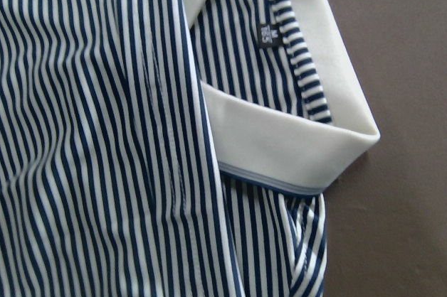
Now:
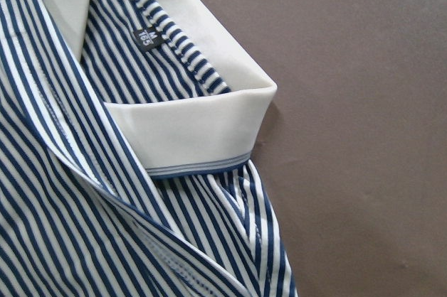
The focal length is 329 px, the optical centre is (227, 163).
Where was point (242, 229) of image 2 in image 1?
[292, 256]
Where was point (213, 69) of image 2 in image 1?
[322, 94]
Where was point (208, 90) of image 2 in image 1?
[309, 112]
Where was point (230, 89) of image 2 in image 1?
[331, 120]
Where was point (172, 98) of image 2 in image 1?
[269, 103]
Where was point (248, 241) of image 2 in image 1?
[293, 269]
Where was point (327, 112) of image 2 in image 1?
[413, 176]
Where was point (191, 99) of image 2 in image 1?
[291, 115]
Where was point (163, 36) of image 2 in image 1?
[284, 39]
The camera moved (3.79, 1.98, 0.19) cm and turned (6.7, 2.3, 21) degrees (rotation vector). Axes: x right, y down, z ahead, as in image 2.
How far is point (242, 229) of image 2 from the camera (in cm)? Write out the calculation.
Same point in image 1: (292, 256)
Lens distortion: small
Corrected for the turn = (292, 256) rotated by (-6.7, -2.3, -21) degrees = (318, 269)
Shift in x = 318 - 242 = 76 px
Pixels from centre = 318 - 227 = 91 px
Depth = (focal length * move right - pixels from centre * move ahead) / shift = (329 * 3.79 - 91 * 0.19) / 76 = (1246.91 - 17.29) / 76 = 1229.62 / 76 = 16.2 cm
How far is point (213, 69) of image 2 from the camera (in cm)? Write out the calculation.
Same point in image 1: (322, 94)
Lens distortion: small
Corrected for the turn = (322, 94) rotated by (-6.7, -2.3, -21) degrees = (283, 107)
Shift in x = 283 - 213 = 70 px
Pixels from centre = 283 - 227 = 56 px
Depth = (focal length * move right - pixels from centre * move ahead) / shift = (329 * 3.79 - 56 * 0.19) / 70 = (1246.91 - 10.64) / 70 = 1236.27 / 70 = 17.7 cm
